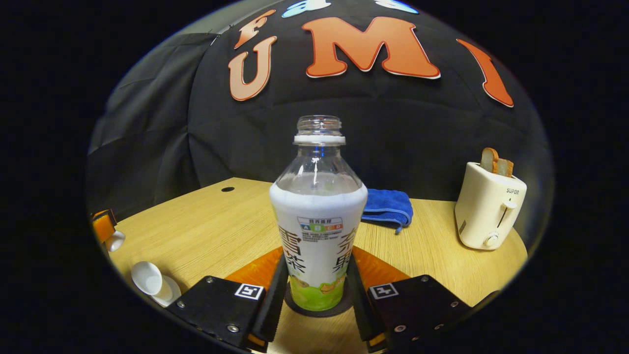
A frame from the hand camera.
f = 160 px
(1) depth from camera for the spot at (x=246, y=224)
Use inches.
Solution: Somewhere near 12.1 inches.
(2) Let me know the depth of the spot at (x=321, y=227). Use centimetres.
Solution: 6.8 centimetres or so.
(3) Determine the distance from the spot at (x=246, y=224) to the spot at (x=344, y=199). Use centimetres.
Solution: Close to 30.4 centimetres.
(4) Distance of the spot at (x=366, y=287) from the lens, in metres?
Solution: Approximately 0.069 metres.
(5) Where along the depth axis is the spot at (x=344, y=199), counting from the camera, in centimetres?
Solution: Somewhere near 6.8 centimetres.
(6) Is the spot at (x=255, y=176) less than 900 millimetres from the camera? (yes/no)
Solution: yes
